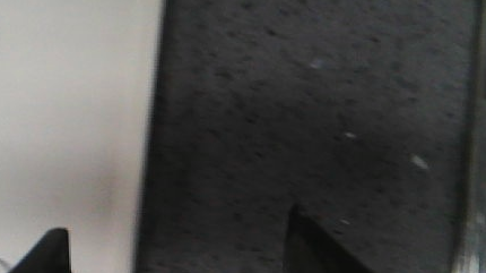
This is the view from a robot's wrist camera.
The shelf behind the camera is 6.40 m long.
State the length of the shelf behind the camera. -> The shelf behind the camera is 6.40 m long.
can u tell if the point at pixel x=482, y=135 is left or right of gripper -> right
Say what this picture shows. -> A close view of a dark, speckled surface with a pale panel along the left side and dark gripper tips at the bottom edge.
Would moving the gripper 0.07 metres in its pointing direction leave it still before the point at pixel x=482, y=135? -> yes
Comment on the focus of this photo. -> The photo is blurry and lacks fine detail.
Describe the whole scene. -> A dark surface scattered with small light specks fills most of the view. A smooth, pale, slightly pinkish panel runs down the left side, and a brownish strip runs along the right edge. Two dark shapes, probably the gripper's fingers, poke in from the bottom.
